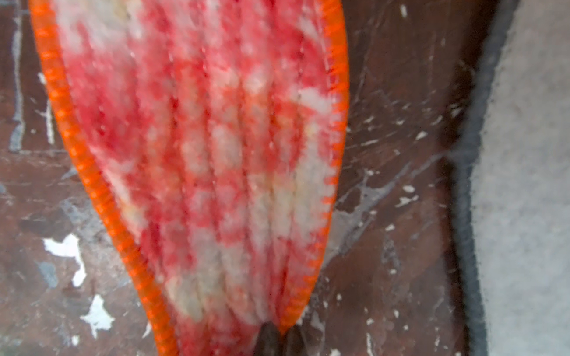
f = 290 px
Measured in 3D, the distance from the spot at pixel (333, 91) to the spot at pixel (17, 22) is 3.4 in.
The real-world distance between the spot at pixel (200, 292) and the spot at pixel (43, 201) is approximately 2.1 in.
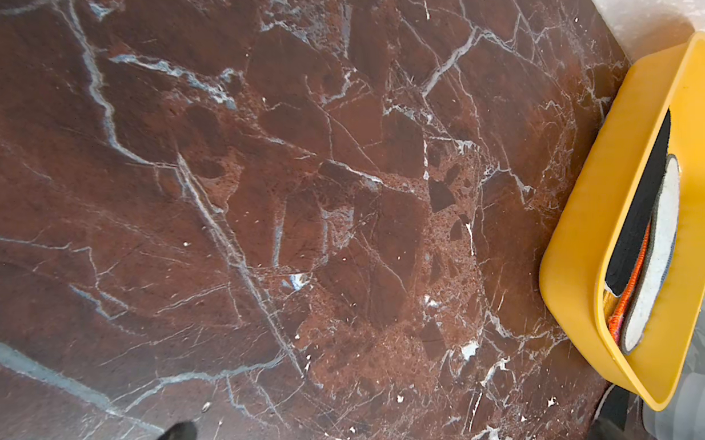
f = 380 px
Measured in 3D, the distance from the spot at pixel (519, 8) to the spot at pixel (514, 138) is 4.2 in.
The real-world distance between the spot at pixel (384, 307) and the spot at pixel (612, 404) is approximately 15.9 in.
